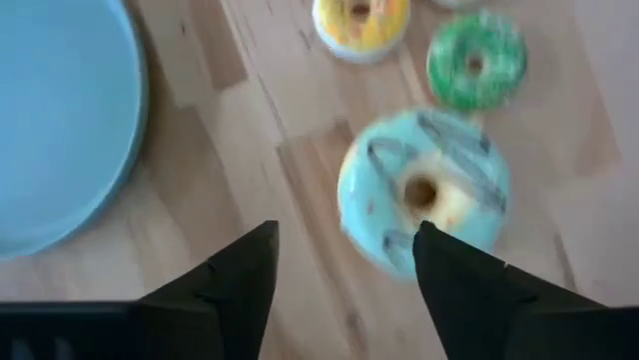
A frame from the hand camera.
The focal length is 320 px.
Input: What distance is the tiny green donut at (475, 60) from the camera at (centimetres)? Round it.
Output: Approximately 16 centimetres
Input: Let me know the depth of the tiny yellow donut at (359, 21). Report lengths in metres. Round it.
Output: Approximately 0.16 metres
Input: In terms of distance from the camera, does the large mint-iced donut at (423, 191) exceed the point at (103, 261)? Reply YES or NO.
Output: NO
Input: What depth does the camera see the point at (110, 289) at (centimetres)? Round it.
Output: Approximately 19 centimetres
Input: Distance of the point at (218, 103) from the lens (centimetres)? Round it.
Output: Approximately 18 centimetres
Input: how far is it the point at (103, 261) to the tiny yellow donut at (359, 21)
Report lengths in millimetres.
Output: Approximately 193 millimetres
